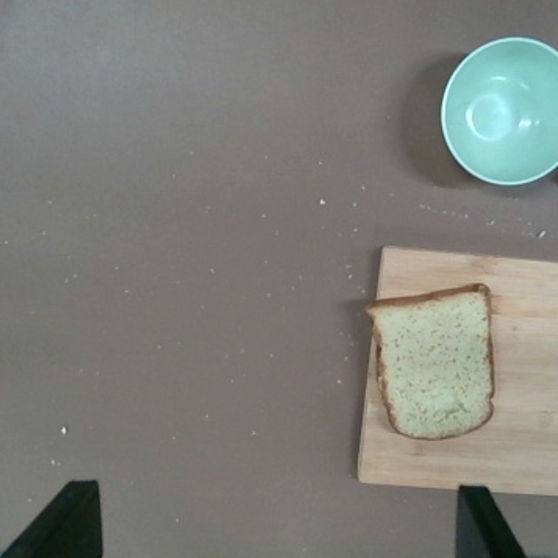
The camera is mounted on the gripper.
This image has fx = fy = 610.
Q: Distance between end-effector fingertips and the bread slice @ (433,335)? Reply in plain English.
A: Measured from the fingertips, the bread slice @ (433,335) is 41 cm away.
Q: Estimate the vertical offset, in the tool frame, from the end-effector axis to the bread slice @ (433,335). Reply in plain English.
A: The TCP, moving up or down in the gripper's own frame to center on the bread slice @ (433,335), needs to go 4 cm down.
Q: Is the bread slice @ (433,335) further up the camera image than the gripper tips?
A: Yes.
